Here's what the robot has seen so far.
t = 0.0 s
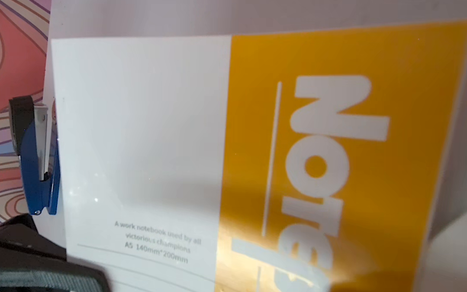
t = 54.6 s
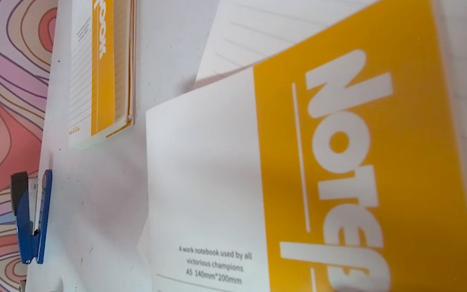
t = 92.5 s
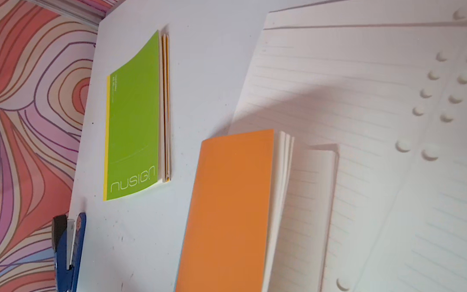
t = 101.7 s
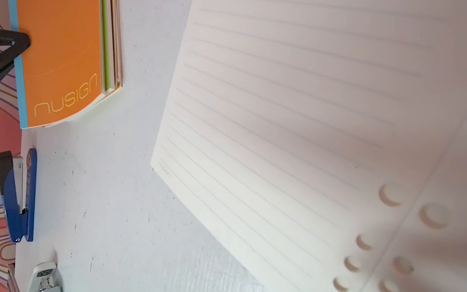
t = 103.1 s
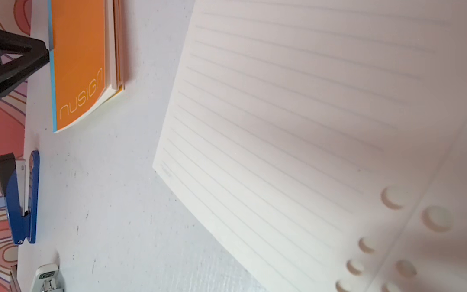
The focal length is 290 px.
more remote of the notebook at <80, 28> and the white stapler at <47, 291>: the white stapler
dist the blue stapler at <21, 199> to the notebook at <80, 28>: 319 millimeters
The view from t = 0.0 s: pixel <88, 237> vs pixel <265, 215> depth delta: 23 millimeters
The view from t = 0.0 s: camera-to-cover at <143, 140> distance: 117 millimeters
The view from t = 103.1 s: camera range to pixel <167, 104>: 215 millimeters
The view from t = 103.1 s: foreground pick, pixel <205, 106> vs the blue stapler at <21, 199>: pixel <205, 106>
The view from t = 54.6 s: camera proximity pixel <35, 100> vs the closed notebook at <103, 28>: the closed notebook at <103, 28>
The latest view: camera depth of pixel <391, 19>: 123 millimeters
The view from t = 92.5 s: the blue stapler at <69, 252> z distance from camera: 527 millimeters
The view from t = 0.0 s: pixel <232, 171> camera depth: 113 millimeters
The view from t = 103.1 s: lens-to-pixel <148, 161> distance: 230 millimeters
